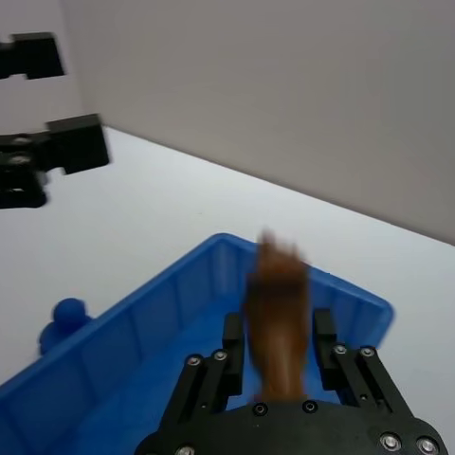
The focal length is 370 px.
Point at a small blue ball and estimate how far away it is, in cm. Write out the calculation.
Position in the image: (66, 313)
Opposite edges: (39, 337), (84, 304)
Apparent span = √((84 - 39)² + (337 - 304)²) = 56 px
Real span ≈ 4.6 cm
Distance = focal length · real span / apparent span = 370 · 4.6 / 56 = 30.4 cm
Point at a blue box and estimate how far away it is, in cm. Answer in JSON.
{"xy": [145, 309], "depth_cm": 29.9}
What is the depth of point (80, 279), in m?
0.41
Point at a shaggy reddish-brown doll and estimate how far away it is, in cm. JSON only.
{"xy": [277, 303], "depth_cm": 16.3}
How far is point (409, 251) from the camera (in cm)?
47.0
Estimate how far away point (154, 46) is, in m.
0.63
